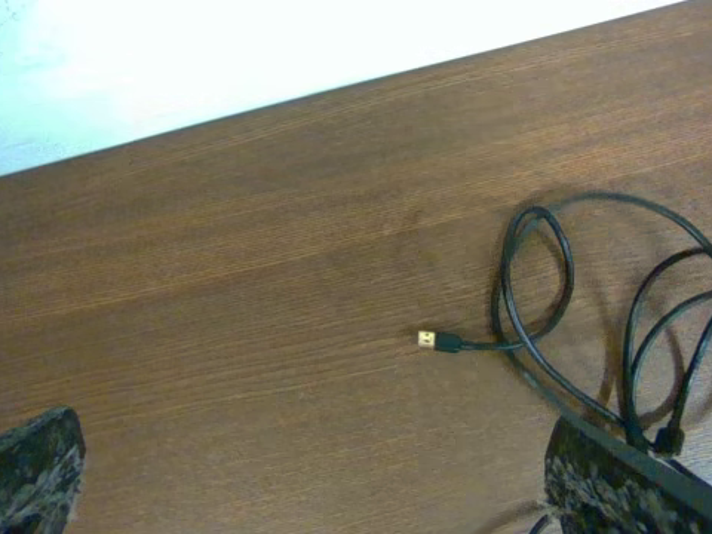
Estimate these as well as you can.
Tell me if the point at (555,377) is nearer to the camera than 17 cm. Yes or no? no
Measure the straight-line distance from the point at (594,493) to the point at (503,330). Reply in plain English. ~31.5 cm
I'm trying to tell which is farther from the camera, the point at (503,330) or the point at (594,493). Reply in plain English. The point at (503,330) is deeper.
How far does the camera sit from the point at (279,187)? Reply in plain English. Its depth is about 42.4 cm.
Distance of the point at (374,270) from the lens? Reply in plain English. Roughly 40.4 cm.
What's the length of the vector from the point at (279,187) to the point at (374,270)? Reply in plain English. Approximately 11.3 cm.
